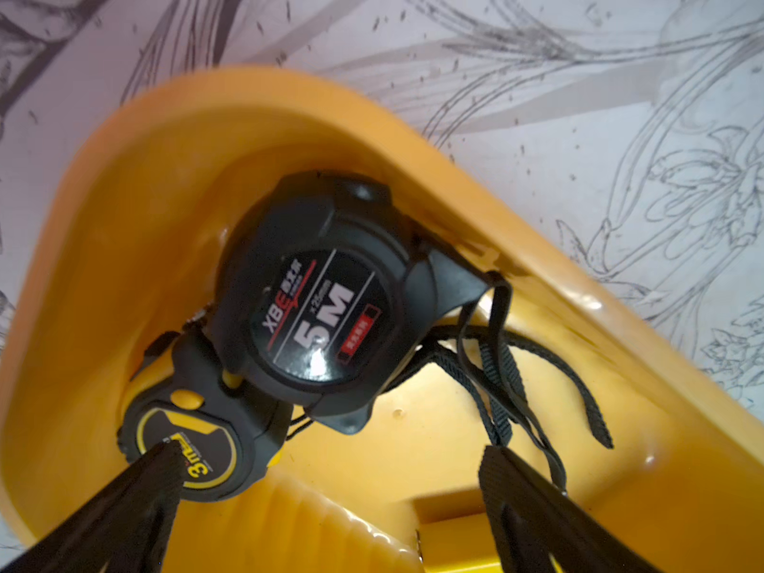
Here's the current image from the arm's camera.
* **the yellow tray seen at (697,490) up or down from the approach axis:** down
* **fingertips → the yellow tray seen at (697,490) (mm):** 148
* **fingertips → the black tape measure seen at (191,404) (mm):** 54
